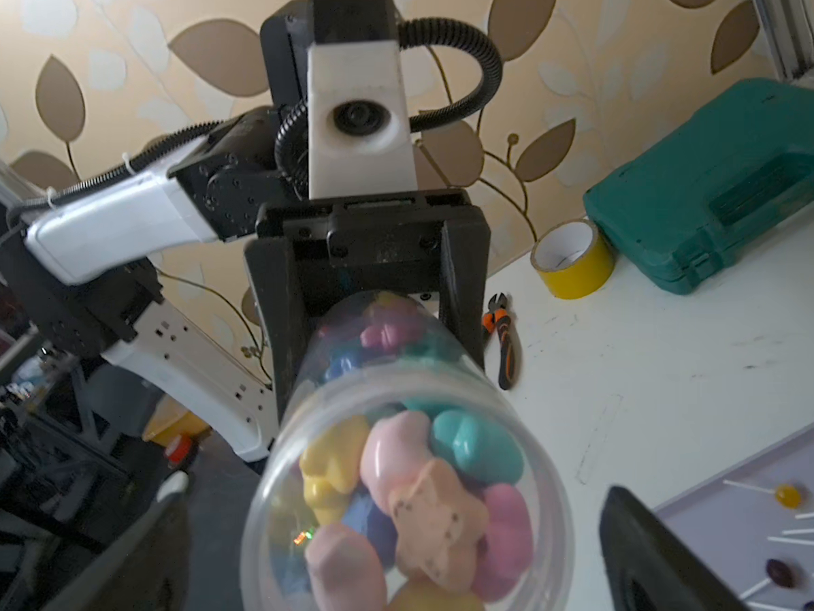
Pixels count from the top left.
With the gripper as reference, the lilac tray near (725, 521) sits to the right.
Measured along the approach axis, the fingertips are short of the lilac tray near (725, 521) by 16 cm.
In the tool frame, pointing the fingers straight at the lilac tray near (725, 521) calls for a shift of 25 cm right and 22 cm down.
